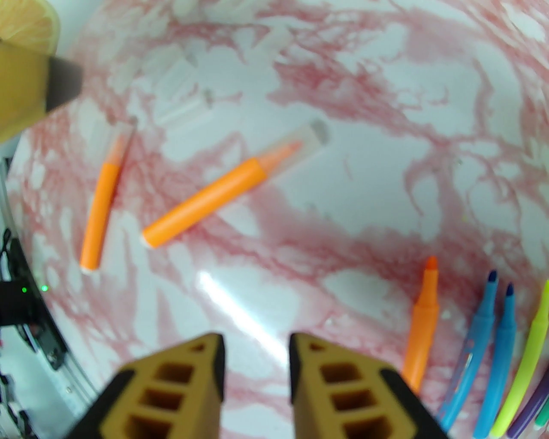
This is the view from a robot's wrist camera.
In camera coordinates, the spot at pixel x=236, y=153 has a depth of 17.9 cm.
Between the spot at pixel x=220, y=130 and the spot at pixel x=464, y=152, the more distant from the lens is the spot at pixel x=220, y=130.
The additional distance from the camera to the spot at pixel x=89, y=218, beyond the spot at pixel x=475, y=276, is 9.1 cm.
The camera is separated from the spot at pixel x=451, y=222 by 12.9 cm.
